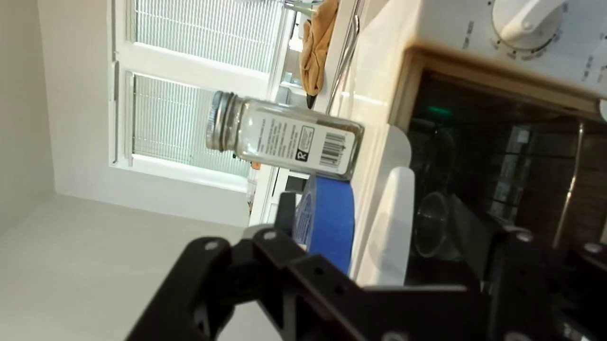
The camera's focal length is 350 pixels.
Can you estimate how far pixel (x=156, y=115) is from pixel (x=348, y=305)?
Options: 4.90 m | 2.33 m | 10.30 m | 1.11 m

2.33 m

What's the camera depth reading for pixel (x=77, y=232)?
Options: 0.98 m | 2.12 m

2.12 m

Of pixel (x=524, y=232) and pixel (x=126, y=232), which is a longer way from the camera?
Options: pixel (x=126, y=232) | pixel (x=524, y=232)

pixel (x=126, y=232)

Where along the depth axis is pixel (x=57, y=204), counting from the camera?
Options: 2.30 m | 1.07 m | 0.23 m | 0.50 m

2.30 m

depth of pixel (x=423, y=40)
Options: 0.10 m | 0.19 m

0.19 m

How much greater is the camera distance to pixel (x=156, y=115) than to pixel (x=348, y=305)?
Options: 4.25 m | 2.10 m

2.10 m

